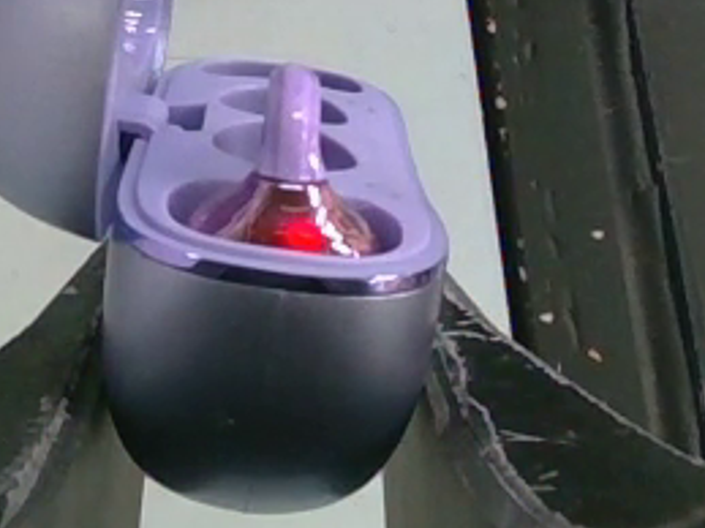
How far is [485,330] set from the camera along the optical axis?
4.20 inches

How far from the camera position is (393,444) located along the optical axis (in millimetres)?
86

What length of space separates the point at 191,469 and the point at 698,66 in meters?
0.424

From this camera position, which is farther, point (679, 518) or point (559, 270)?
point (559, 270)

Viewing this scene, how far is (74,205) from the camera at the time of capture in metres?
0.087

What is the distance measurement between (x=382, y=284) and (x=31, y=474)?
28mm

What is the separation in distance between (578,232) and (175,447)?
0.373 metres

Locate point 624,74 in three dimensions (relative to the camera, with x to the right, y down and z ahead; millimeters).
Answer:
(107, -75, 462)

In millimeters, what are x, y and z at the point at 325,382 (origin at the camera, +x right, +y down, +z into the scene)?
(-2, 9, 89)

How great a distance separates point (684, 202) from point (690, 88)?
0.157ft

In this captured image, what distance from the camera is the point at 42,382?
0.308ft

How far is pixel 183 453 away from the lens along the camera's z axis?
8.4 cm

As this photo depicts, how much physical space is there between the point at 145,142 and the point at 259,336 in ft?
0.061

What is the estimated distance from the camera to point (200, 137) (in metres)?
0.095

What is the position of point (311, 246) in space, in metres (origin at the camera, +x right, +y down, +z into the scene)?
(-0.003, -0.001, 0.088)

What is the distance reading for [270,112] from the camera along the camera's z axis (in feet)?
0.321

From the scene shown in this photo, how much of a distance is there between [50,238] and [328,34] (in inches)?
5.18

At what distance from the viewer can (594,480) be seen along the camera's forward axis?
0.076m

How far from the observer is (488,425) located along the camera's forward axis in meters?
0.089
